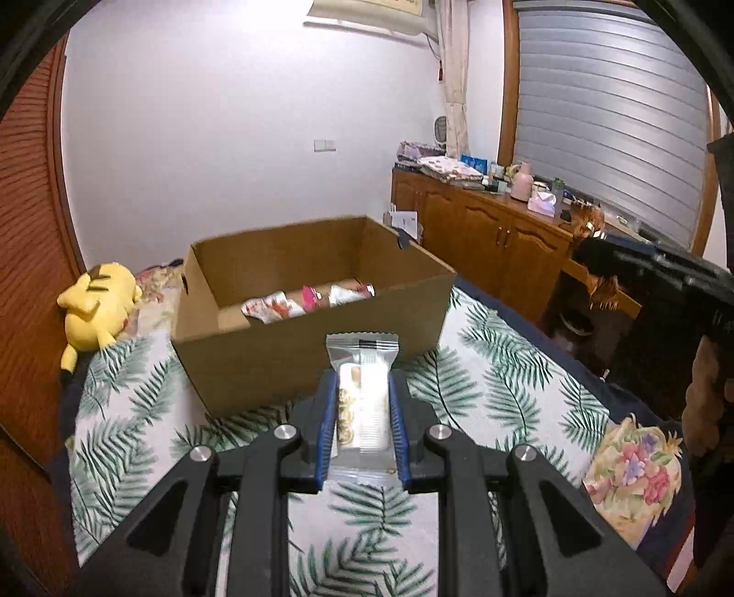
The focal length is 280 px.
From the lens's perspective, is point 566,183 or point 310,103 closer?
point 566,183

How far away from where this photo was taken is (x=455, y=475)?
61 millimetres

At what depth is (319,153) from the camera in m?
1.805

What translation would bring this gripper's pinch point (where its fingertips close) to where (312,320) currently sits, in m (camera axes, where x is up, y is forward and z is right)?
(0.021, 0.116, -0.046)

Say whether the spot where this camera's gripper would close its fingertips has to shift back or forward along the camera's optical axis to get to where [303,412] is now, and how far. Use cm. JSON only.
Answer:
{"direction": "back", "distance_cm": 3.7}

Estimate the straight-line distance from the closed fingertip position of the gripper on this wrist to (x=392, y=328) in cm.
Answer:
18.2

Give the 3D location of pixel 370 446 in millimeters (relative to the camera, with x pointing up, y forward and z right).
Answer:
(-54, 99, 2)

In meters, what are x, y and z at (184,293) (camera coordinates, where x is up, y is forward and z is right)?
(0.013, 0.270, -0.202)

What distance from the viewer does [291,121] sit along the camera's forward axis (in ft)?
5.180

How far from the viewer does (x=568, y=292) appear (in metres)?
1.250

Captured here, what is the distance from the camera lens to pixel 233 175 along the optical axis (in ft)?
5.264

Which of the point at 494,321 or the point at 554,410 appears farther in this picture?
the point at 494,321

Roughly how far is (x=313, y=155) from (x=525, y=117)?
1532 millimetres

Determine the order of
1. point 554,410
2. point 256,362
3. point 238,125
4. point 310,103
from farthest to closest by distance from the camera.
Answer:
1. point 310,103
2. point 238,125
3. point 554,410
4. point 256,362

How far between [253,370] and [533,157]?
201.3 centimetres

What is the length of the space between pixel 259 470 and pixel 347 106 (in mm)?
2198

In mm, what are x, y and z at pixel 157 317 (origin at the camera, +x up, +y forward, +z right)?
(-42, 789, -722)

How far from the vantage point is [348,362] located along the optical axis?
0.125 meters

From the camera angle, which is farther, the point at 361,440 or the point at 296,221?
the point at 296,221

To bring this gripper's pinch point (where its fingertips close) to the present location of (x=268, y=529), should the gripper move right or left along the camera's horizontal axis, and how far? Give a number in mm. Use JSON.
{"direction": "left", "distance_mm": 21}

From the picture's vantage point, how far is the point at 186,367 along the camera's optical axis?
0.211m

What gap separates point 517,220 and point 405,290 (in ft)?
4.326

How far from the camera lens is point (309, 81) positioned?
1449mm

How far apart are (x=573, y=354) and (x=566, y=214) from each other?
799 millimetres

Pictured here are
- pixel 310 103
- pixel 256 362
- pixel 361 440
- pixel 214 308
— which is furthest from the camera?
pixel 310 103

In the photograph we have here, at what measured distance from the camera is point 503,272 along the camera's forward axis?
57.61 inches

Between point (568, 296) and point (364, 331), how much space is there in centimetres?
151.1
